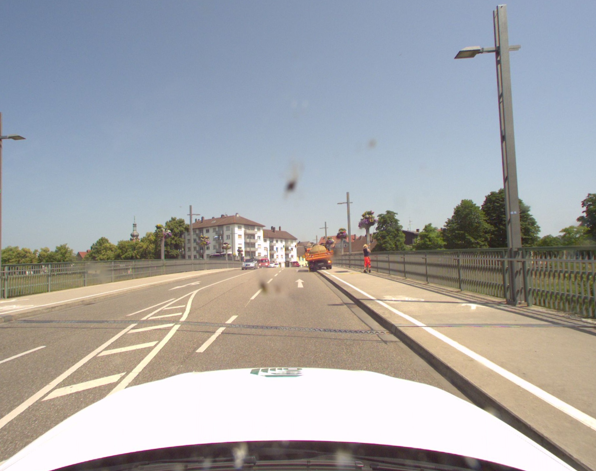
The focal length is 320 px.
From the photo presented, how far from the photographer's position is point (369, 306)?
8.37m

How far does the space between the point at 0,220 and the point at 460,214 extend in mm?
82811

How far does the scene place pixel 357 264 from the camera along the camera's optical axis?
26.6m

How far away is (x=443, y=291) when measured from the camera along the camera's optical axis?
10.4 metres

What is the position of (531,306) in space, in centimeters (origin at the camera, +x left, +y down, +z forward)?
(-504, 155, 733)

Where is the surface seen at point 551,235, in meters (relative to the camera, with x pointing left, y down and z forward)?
(-56.59, 0.15, 76.75)

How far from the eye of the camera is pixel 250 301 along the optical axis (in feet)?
33.3

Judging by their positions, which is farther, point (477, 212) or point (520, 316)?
point (477, 212)

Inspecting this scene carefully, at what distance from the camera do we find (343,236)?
34037 mm

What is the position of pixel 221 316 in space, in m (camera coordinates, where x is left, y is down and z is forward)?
(1.92, 1.98, 7.71)

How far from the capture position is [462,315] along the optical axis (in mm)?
6702

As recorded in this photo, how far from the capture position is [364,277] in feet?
56.8

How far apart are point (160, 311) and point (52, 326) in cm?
254

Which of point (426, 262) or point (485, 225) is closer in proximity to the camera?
point (426, 262)

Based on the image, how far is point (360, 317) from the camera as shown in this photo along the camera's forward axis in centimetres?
767

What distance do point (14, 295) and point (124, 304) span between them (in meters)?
5.04

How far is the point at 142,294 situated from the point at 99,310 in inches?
170

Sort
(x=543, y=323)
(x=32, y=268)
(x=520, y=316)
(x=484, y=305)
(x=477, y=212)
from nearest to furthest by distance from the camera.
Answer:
1. (x=543, y=323)
2. (x=520, y=316)
3. (x=484, y=305)
4. (x=32, y=268)
5. (x=477, y=212)

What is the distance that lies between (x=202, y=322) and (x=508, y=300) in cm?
717

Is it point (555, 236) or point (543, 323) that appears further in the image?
point (555, 236)

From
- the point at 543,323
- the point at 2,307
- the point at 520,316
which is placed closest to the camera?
the point at 543,323

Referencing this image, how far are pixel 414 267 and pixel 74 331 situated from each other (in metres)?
12.4

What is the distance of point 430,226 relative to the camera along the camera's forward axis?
76818 mm
